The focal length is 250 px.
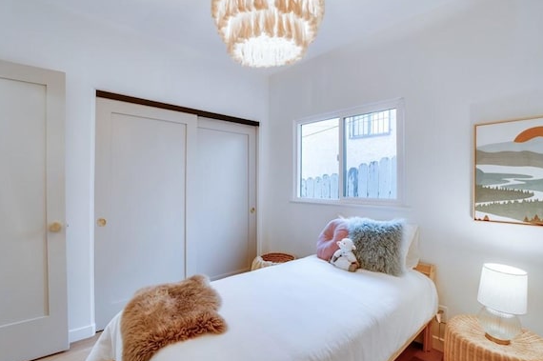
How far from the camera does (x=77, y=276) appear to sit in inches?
83.3

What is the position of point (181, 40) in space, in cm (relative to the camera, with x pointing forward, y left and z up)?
(261, 92, 143)

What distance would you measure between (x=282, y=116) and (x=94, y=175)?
2.19m

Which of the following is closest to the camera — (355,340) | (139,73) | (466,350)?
(355,340)

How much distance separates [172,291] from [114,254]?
4.09 feet

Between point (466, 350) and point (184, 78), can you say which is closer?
point (466, 350)

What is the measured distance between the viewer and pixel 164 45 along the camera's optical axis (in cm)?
262

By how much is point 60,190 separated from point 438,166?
9.85 feet

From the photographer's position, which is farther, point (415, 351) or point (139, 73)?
point (139, 73)

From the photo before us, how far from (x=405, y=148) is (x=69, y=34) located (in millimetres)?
3015

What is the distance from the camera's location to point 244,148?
11.0 ft

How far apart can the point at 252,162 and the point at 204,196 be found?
0.82 meters

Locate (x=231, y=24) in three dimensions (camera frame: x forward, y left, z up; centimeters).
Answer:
(131, 21, 80)

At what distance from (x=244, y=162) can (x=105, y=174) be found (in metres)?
1.57

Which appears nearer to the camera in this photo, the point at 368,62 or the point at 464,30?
the point at 464,30

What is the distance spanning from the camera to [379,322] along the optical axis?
1348 mm

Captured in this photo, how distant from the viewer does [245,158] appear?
11.0ft

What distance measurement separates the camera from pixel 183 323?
44.9 inches

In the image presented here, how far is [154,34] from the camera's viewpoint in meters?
2.51

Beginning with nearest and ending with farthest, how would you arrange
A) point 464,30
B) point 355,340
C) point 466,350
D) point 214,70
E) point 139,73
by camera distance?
point 355,340 → point 466,350 → point 464,30 → point 139,73 → point 214,70

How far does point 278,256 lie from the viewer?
295 centimetres

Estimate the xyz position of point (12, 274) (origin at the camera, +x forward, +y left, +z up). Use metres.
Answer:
(1.79, 1.85, -0.68)

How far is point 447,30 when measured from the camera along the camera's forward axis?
2.01 m
